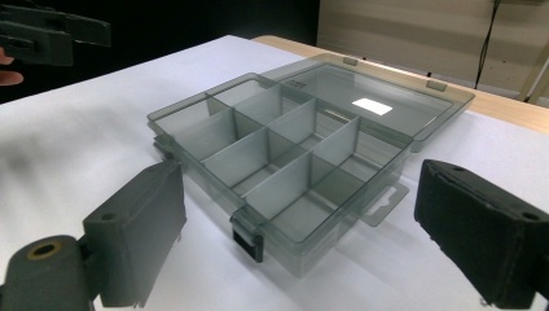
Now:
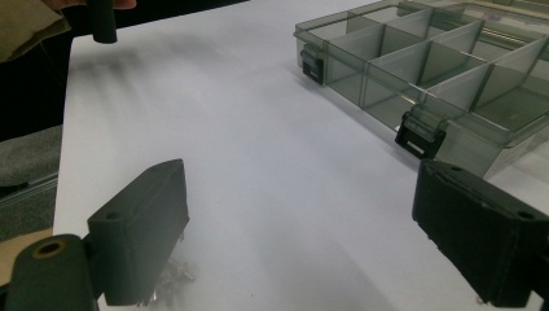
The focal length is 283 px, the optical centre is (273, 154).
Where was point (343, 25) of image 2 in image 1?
[203, 105]
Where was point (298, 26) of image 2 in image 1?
[149, 117]
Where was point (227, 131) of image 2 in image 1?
hidden
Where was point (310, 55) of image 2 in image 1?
[160, 148]
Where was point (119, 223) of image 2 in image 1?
on the gripper
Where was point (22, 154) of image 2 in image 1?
out of view
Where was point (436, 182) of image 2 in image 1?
on the gripper
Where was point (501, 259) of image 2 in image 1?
on the gripper
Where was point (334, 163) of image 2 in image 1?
[173, 274]
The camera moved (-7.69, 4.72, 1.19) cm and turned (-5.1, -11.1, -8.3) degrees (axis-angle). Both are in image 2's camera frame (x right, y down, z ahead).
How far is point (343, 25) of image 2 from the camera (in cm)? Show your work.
Same point in image 1: (203, 105)
Lens distortion: small
Corrected for the turn = (203, 105) rotated by (5.1, 11.1, 8.3) degrees = (268, 75)
Shift in x = 268 − 343 = -75 px
Pixels from centre = 268 − 273 = -5 px
Depth = (focal length × move right − pixels from centre × move ahead) ÷ shift = (283 × (-7.69) − (-5) × 1.19) ÷ (-75) = (-2176.27 − (-5.95)) ÷ (-75) = -2170.32 ÷ (-75) = 28.9 cm
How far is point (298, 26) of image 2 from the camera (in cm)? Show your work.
Same point in image 1: (149, 117)
Lens distortion: small
Corrected for the turn = (149, 117) rotated by (5.1, 11.1, 8.3) degrees = (216, 81)
Shift in x = 216 − 298 = -82 px
Pixels from centre = 216 − 273 = -57 px
Depth = (focal length × move right − pixels from centre × move ahead) ÷ shift = (283 × (-7.69) − (-57) × 1.19) ÷ (-82) = (-2176.27 − (-67.83)) ÷ (-82) = -2108.44 ÷ (-82) = 25.7 cm
